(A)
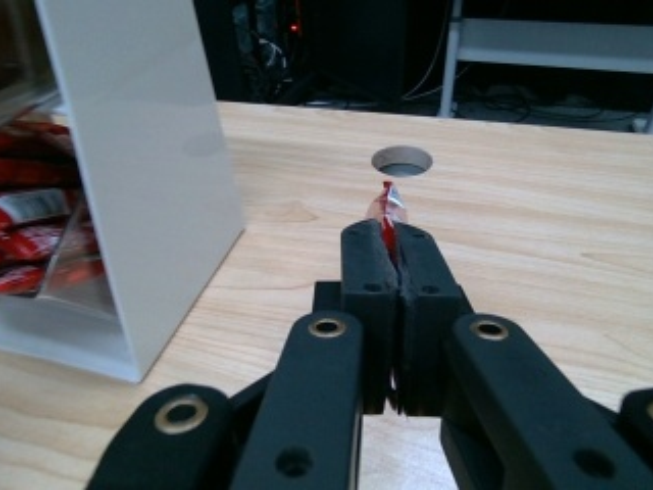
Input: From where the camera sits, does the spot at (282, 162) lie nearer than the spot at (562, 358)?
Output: no
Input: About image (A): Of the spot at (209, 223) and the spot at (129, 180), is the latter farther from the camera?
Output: no
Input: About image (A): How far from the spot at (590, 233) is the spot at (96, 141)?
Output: My estimate is 28.5 cm.
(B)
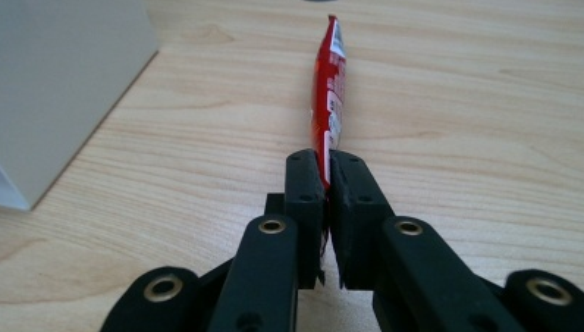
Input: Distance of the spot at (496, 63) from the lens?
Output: Roughly 20.1 cm from the viewpoint.
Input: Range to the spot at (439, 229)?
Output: It's 13.2 cm away.
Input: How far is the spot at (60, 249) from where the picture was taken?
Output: About 13.1 cm.
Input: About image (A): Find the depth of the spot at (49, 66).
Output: Maybe 16.2 cm.
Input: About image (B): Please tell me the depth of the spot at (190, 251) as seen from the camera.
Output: It's roughly 12.9 cm from the lens.
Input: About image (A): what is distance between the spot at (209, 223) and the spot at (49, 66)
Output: My estimate is 11.8 cm.
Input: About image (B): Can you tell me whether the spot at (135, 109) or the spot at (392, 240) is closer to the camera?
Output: The spot at (392, 240) is closer to the camera.
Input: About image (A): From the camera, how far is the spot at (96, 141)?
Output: 17.6 cm.
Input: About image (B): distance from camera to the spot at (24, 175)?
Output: Somewhere near 13.4 cm.
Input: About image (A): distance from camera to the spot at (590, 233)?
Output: Somewhere near 28.2 cm.
